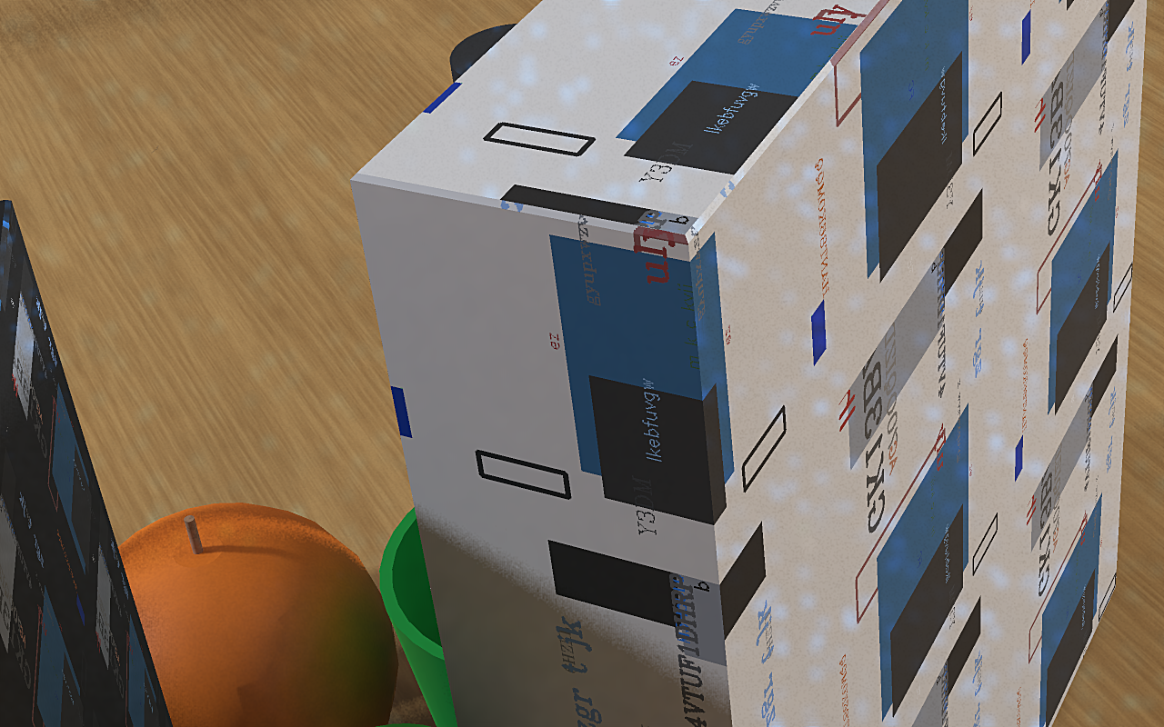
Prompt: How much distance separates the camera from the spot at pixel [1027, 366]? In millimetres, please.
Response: 447 millimetres

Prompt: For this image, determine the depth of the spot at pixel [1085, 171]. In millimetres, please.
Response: 459 millimetres

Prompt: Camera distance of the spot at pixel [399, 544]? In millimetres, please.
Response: 504 millimetres

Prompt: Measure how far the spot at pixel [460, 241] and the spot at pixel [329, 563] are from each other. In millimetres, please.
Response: 239 millimetres

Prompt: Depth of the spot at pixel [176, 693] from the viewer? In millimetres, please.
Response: 495 millimetres

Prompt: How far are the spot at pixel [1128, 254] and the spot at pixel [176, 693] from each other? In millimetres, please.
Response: 249 millimetres

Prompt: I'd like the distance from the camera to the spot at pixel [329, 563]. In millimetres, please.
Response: 522 millimetres

